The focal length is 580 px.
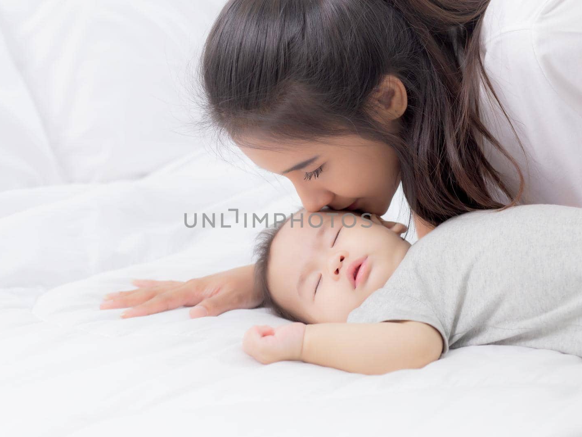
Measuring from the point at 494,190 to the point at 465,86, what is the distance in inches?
8.8

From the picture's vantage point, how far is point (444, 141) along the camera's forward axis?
1063 millimetres

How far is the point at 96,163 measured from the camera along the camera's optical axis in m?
1.95

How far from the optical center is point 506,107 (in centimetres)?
108

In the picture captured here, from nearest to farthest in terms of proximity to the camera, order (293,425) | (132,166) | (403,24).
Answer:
(293,425) < (403,24) < (132,166)

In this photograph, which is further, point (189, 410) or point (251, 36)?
point (251, 36)

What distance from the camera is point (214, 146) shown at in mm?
2084

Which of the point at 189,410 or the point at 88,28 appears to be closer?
the point at 189,410

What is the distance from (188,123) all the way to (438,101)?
113 cm

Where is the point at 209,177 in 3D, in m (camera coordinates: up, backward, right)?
(0.13, -1.83, -0.26)

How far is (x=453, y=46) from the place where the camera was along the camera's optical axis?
1.13 metres

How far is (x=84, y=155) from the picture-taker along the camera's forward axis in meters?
1.96

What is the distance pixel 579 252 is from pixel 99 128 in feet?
5.23

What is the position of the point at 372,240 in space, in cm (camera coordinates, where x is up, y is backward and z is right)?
(-4, -107, 15)

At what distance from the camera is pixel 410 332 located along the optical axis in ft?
2.67

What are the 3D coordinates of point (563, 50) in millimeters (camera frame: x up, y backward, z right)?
(281, -986, 456)

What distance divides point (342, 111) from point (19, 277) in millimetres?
778

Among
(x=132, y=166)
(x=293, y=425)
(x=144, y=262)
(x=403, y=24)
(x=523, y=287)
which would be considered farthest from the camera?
(x=132, y=166)

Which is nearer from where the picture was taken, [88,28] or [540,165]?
[540,165]

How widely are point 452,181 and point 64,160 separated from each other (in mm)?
1388

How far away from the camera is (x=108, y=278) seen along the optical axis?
3.99 ft

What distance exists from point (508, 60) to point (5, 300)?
1038mm

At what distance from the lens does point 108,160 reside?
1.95 m
